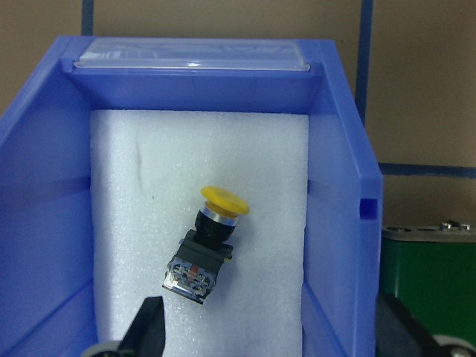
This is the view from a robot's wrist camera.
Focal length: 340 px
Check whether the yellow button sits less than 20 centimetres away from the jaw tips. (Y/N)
Y
